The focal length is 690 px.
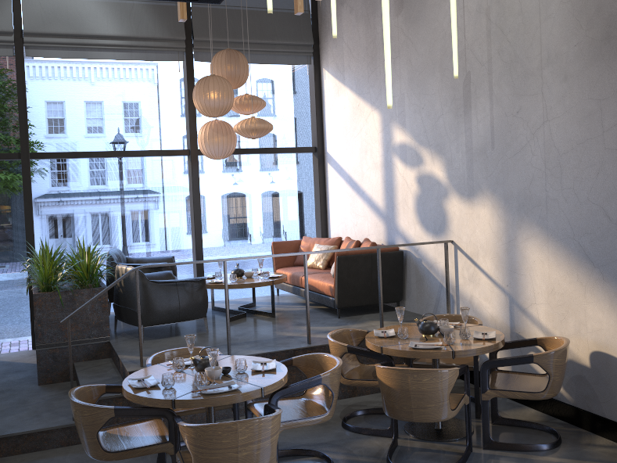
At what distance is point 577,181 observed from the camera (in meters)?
5.34

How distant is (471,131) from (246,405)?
10.9ft

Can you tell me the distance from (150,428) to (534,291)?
10.9 feet

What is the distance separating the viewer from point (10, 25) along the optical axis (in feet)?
26.9

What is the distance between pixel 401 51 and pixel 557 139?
2.66 m

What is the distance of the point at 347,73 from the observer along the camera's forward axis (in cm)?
896

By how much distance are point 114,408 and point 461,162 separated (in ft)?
13.4

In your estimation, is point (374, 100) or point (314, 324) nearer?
point (314, 324)

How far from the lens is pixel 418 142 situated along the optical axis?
7.45 metres

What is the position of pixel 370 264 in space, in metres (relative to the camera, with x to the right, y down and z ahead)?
(0.68, 0.37, 7.66)

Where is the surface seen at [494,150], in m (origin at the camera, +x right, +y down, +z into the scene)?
(1.69, -0.73, 6.26)

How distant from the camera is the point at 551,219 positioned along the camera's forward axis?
5639 millimetres

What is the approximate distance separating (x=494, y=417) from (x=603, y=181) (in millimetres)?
2062

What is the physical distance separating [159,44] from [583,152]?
5.70 m

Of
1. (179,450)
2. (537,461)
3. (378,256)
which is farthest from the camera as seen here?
(378,256)

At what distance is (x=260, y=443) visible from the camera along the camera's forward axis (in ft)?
12.4

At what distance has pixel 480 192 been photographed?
650cm

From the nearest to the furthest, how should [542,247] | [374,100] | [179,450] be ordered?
1. [179,450]
2. [542,247]
3. [374,100]

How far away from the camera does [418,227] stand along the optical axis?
24.9 feet

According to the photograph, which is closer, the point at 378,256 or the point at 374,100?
the point at 378,256

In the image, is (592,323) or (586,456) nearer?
(586,456)

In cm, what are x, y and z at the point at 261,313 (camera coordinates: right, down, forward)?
(-54, 94, 805)

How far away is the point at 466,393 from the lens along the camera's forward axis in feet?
16.5
